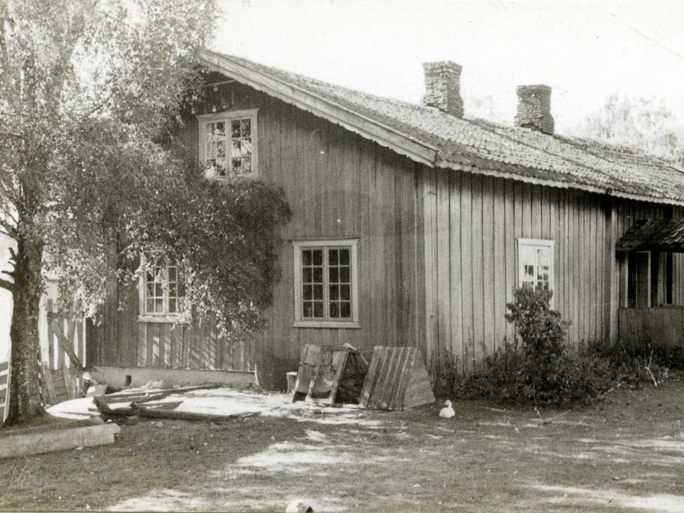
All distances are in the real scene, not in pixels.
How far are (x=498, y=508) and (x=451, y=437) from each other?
3.09m

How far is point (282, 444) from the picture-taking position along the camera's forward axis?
9.44m

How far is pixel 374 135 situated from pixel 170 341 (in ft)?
18.8

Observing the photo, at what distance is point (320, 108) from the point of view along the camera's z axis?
41.0ft

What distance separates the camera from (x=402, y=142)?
38.1 ft

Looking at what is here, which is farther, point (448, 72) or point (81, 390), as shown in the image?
point (448, 72)

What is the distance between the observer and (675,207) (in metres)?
18.8

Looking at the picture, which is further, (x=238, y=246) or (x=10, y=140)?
(x=238, y=246)

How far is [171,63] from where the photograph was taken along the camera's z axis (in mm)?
10891

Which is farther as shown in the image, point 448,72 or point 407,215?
point 448,72

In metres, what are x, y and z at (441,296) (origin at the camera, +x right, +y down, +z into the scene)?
(1.53, 0.61, 12.43)

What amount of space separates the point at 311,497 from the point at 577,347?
9573 mm

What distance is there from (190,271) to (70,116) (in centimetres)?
335

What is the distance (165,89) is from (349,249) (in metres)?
3.93

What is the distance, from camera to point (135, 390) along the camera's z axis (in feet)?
46.3

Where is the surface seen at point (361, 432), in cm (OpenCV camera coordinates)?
(24, 218, 1002)

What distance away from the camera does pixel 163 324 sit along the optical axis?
15.0 meters

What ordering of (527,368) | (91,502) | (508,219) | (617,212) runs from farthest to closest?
(617,212), (508,219), (527,368), (91,502)

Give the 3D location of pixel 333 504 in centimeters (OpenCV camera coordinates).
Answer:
(-7, 209, 683)

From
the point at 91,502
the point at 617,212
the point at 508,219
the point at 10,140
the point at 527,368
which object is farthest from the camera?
the point at 617,212

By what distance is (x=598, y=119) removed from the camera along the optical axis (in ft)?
153

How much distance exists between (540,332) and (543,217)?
3.95 metres

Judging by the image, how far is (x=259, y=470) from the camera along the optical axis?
813cm
